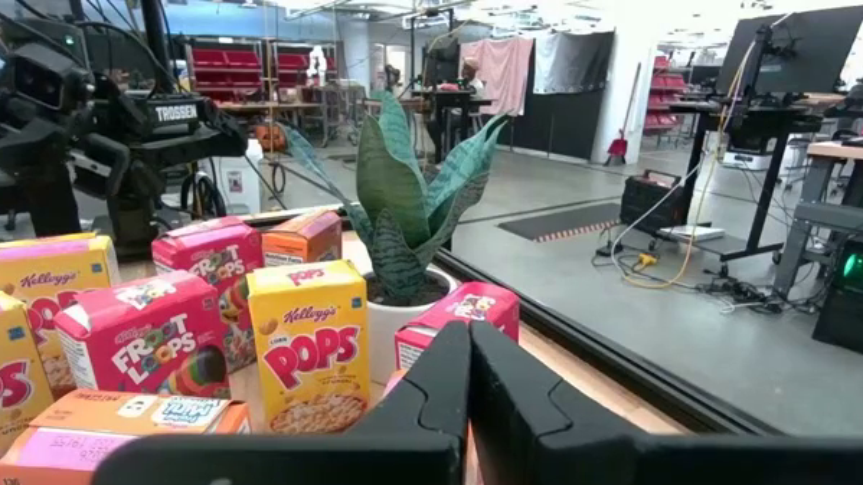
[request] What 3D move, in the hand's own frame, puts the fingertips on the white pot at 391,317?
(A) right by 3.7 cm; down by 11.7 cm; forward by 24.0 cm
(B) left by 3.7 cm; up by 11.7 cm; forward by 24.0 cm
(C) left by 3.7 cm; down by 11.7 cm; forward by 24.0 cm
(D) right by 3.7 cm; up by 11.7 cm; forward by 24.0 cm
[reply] C
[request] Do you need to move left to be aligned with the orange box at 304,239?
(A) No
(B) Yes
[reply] B
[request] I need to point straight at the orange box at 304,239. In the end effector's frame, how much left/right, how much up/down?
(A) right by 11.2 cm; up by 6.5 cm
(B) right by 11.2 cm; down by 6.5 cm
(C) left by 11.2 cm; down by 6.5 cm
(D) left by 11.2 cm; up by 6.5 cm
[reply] C
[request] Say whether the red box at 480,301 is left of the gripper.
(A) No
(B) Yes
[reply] A
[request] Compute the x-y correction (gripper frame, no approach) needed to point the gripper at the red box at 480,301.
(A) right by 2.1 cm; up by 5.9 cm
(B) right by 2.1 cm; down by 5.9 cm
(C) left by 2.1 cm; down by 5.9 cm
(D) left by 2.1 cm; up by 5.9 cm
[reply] B
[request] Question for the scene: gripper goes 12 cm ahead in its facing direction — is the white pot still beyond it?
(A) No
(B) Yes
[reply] B
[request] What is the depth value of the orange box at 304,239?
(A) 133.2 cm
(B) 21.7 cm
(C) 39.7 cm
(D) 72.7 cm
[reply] C
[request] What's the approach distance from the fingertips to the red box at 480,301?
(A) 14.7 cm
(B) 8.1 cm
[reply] A
